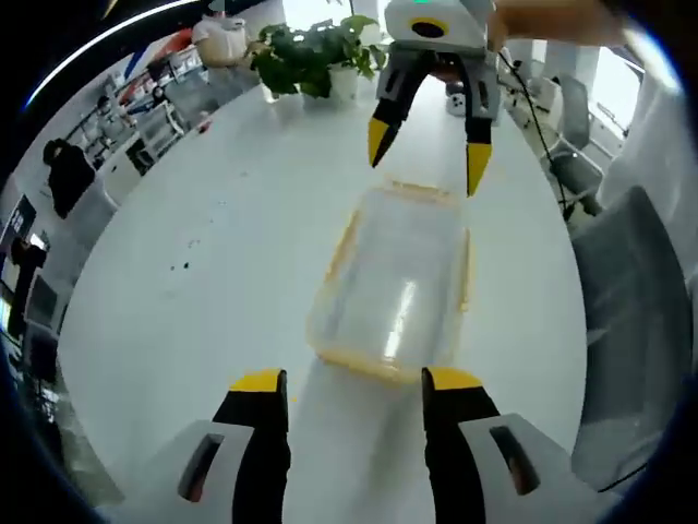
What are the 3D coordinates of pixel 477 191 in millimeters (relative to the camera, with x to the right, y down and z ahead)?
(195, -113, 319)

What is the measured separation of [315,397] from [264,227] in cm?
23.2

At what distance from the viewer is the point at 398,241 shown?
0.278 meters

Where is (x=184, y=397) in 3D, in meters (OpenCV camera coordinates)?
(-0.203, 0.162, 0.185)

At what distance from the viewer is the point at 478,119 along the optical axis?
0.468 ft

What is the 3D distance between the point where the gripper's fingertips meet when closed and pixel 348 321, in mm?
107

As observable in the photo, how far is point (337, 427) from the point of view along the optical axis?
0.573 ft

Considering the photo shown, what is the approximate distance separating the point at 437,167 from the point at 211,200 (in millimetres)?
414

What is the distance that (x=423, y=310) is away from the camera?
0.757ft

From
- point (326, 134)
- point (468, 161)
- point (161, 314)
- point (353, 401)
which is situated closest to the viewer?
point (468, 161)

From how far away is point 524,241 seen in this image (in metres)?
0.264

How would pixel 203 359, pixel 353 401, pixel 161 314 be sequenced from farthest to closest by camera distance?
pixel 161 314, pixel 203 359, pixel 353 401

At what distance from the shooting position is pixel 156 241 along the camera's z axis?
12.90 inches

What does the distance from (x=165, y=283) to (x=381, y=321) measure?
0.330 m

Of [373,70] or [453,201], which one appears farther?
[373,70]

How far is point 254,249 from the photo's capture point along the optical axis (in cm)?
29.0

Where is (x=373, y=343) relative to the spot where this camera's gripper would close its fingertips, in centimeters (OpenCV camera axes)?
(2.1, 2.8, 9.3)

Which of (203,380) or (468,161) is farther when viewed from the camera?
(203,380)

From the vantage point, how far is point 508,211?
29.5cm

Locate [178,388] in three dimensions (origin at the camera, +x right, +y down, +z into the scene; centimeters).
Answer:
(-21.7, 15.4, 19.0)

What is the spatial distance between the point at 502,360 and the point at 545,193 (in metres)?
0.338

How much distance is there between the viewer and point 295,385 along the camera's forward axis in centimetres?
19.8

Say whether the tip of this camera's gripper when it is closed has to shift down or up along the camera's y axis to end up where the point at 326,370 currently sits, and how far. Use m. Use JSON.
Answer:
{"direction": "down", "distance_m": 0.053}

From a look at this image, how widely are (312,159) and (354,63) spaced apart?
361mm

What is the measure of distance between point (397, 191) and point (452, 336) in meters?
0.215

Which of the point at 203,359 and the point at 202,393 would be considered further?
the point at 203,359

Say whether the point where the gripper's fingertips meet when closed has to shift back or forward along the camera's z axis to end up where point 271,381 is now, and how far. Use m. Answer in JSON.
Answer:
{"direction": "back", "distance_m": 0.037}
